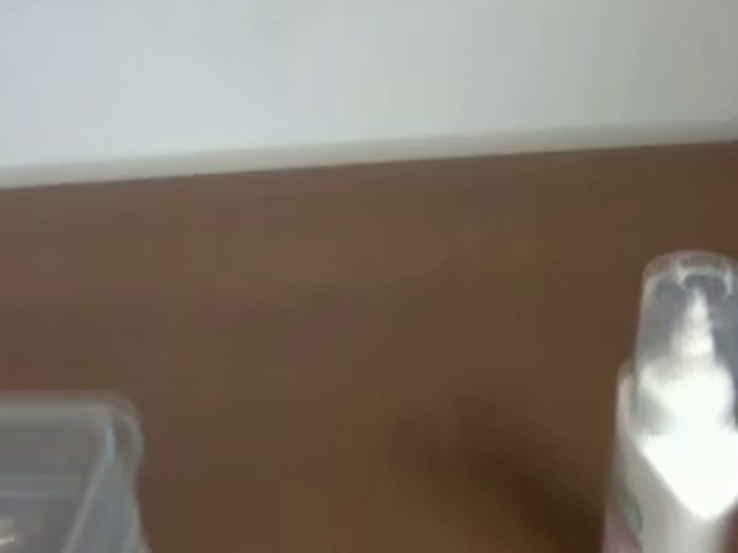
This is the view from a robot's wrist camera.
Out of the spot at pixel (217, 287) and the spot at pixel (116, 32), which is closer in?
The spot at pixel (217, 287).
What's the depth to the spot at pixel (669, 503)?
Approximately 9.5 inches.
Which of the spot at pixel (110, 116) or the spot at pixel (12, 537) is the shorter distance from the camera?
It's the spot at pixel (12, 537).
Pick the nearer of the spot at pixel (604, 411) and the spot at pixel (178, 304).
The spot at pixel (604, 411), by the look of it.
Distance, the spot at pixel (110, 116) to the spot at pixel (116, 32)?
Estimated: 2.3 inches.
